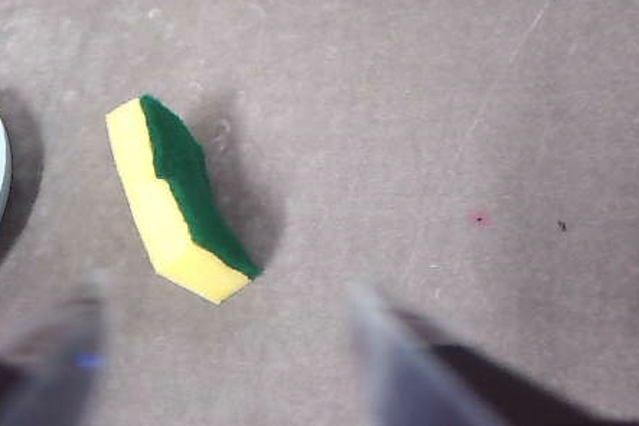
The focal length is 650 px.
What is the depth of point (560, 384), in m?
0.287
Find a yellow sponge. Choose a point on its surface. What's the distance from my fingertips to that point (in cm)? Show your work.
Where the fingertips would meet: at (231, 294), depth ≈ 13.4 cm
Yellow sponge: at (175, 197), depth ≈ 31.8 cm
Forward = object depth − fingertip depth = 31.8 − 13.4 = 18.4 cm
Right of the fingertips ≈ -2.8 cm
Down from the fingertips ≈ -1.2 cm
Distance = √(forward² + right² + down²) = √(18.4² + (-2.8)² + (-1.2)²) = 18.7 cm
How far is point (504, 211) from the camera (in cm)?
32.6
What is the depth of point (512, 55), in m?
0.360
